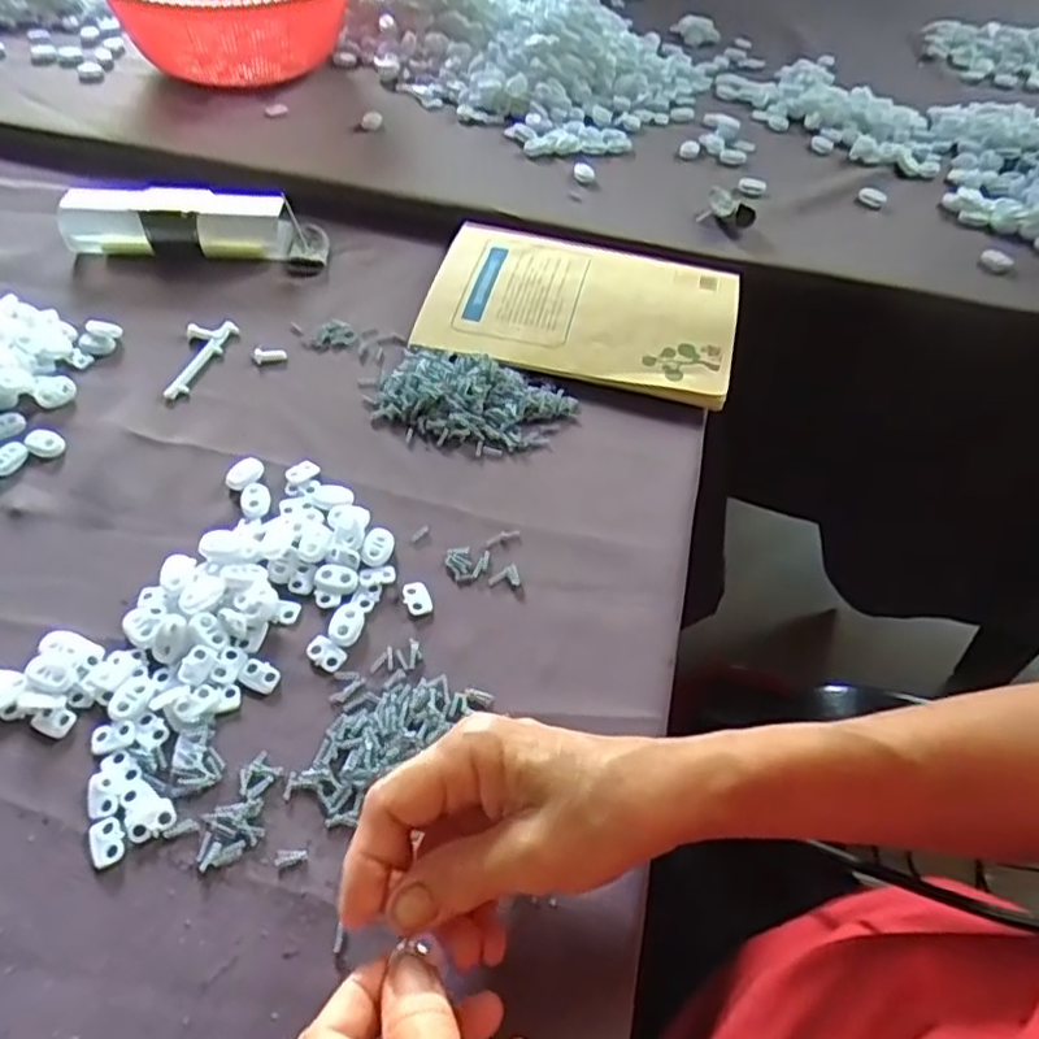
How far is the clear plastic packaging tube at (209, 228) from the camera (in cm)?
57.0
